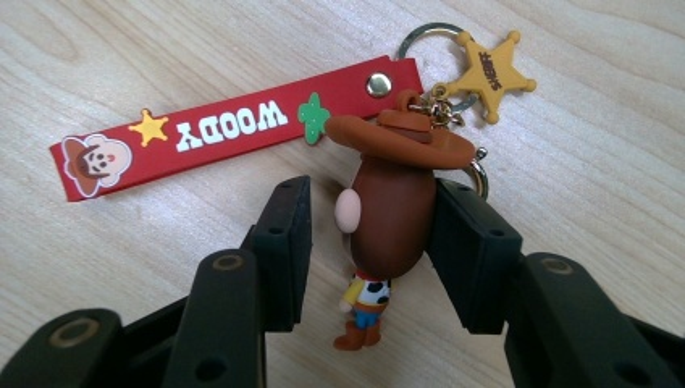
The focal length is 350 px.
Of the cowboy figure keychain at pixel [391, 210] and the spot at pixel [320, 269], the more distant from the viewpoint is the spot at pixel [320, 269].
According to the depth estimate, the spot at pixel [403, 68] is 11.0 cm from the camera.
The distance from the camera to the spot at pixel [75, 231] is 11.0 cm.
